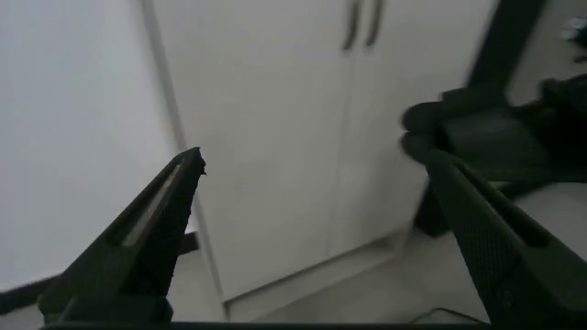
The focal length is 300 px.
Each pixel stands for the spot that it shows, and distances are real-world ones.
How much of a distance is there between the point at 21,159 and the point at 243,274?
447 mm

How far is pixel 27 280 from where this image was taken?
63.8cm

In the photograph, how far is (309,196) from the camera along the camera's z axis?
53.9 centimetres

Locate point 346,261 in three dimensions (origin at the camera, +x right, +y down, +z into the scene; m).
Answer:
(0.151, 0.260, 0.824)

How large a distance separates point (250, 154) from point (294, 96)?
10.0 centimetres

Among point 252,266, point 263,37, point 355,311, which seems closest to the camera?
point 263,37

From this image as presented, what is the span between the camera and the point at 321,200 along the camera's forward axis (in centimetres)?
56.4

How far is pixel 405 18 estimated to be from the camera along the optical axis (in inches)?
16.89

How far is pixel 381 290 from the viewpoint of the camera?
77.5 centimetres

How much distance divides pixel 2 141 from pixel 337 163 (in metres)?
0.565

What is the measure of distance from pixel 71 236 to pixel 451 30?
2.778ft

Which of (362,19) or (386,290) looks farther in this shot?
(386,290)

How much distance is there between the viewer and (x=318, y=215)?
0.593 meters

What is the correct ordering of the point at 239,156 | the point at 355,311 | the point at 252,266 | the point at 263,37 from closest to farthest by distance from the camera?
the point at 263,37, the point at 239,156, the point at 252,266, the point at 355,311

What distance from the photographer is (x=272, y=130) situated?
0.415 m

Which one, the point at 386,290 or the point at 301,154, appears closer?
the point at 301,154

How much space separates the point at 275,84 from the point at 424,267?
711 millimetres

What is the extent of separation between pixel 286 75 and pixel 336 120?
12.2cm

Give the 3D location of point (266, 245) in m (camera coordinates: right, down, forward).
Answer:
(-0.048, 0.147, 0.568)

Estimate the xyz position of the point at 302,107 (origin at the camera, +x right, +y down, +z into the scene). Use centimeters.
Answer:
(1.5, -8.5, 41.8)

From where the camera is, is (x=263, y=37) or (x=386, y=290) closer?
(x=263, y=37)

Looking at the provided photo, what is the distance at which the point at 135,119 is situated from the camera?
0.570m

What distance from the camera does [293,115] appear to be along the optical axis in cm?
41.7
